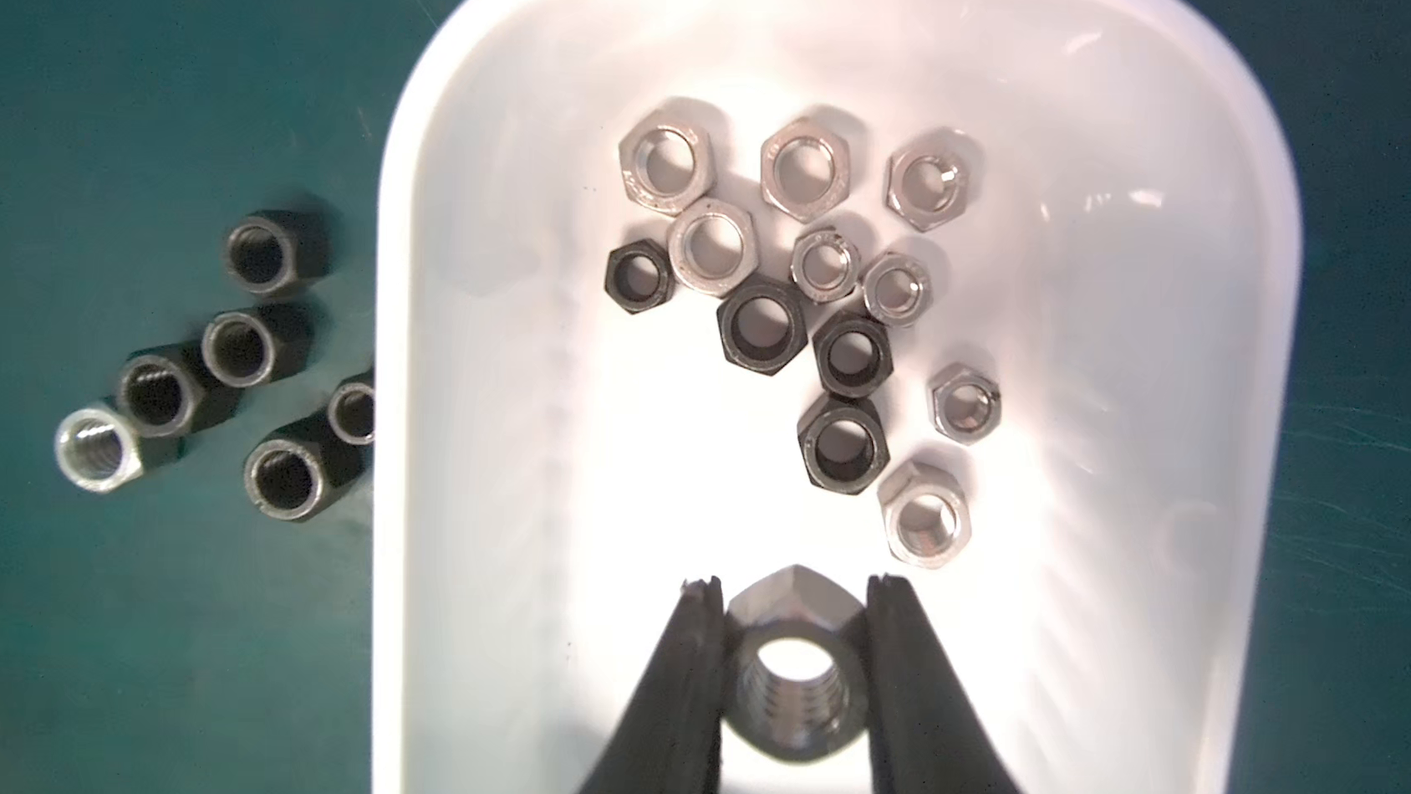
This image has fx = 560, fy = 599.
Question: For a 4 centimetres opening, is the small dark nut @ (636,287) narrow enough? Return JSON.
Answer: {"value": true}

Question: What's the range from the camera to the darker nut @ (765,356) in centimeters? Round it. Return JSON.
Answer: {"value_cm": 16}

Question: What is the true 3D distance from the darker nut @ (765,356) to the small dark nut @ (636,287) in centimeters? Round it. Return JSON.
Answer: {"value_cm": 4}

